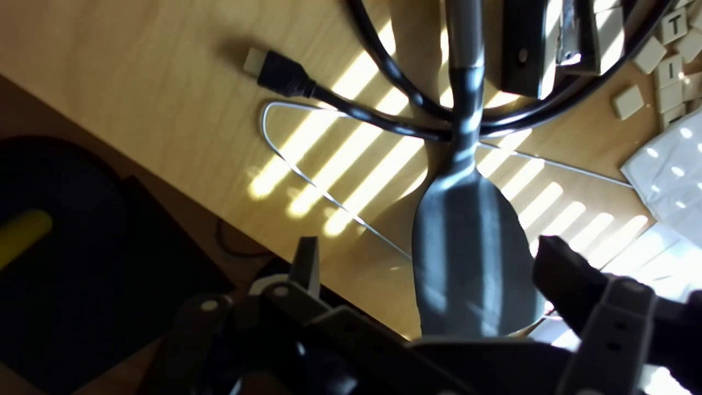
Question: depth from camera for the dark spatula at (472, 242)
Answer: 29.3 cm.

Question: depth from camera for the surface at (37, 74)
Answer: 21.5 cm.

Question: depth from camera for the surface at (358, 251)
Answer: 29.0 cm.

Question: depth from camera for the surface at (301, 40)
Answer: 23.4 cm.

Question: depth from camera for the surface at (415, 194)
Answer: 28.3 cm.

